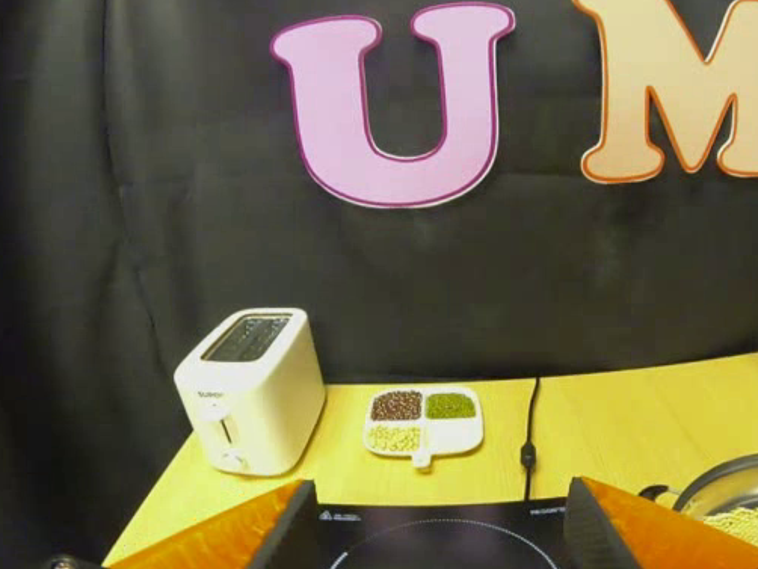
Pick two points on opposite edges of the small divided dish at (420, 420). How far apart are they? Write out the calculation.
True size ≈ 15.4 cm
Opposite edges: (364, 431), (481, 425)
Size in pixels = √((481 - 364)² + (431 - 425)²) = 117 px
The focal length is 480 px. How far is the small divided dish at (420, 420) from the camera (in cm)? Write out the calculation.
Depth = focal length · true size / size in pixels = 480 · 15.4 / 117 = 63.2 cm
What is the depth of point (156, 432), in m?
0.694
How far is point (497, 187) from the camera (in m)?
0.603
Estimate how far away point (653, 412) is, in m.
0.599
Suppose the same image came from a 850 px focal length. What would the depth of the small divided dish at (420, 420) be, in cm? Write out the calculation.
Depth = focal length · true size / size in pixels = 850 · 15.4 / 117 = 111.9 cm
